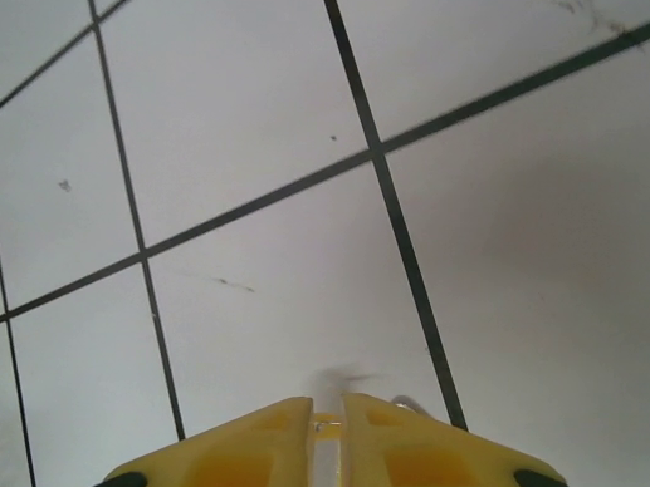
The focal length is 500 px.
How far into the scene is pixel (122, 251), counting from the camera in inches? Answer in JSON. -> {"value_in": 7.5}
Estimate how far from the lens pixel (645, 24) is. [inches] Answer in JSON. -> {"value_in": 4.2}
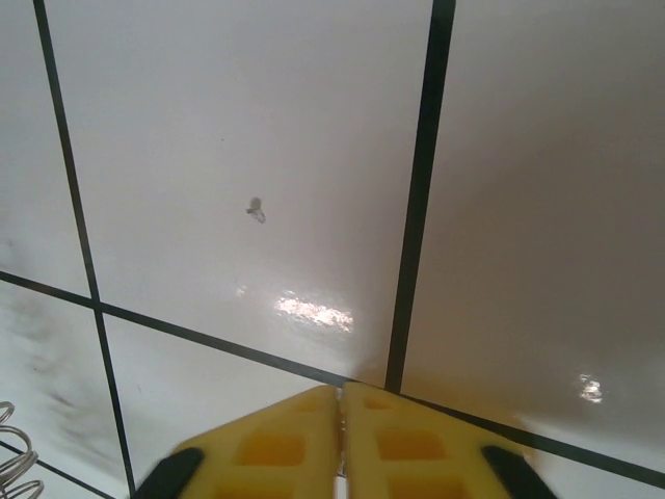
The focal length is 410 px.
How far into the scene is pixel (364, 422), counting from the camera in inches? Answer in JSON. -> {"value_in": 2.8}
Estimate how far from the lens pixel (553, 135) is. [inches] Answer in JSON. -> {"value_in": 2.8}
